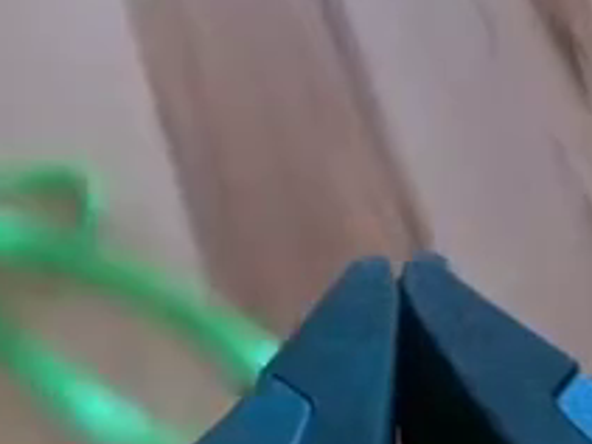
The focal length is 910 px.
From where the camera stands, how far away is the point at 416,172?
0.569 ft

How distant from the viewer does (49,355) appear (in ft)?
0.558

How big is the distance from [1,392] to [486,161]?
0.327 ft

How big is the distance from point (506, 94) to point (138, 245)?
7.6 cm

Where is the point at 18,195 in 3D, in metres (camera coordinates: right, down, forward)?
(-0.051, -0.005, 0.170)

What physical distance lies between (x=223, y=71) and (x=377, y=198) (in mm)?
38

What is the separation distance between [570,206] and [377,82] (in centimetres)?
4.4

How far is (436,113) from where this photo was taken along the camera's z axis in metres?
0.174

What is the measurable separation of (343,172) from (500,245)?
0.108 ft

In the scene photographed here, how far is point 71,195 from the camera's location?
0.559 feet

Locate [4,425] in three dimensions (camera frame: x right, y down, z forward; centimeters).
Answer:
(-5.3, 3.7, 17.1)

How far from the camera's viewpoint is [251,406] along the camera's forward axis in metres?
0.070

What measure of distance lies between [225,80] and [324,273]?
0.135ft

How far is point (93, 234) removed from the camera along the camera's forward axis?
17.1 cm

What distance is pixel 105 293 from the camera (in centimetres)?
17.1

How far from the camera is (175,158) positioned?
17.2 cm

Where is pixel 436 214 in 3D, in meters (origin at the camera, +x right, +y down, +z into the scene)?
(0.027, -0.002, 0.174)

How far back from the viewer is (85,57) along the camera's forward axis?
171 mm
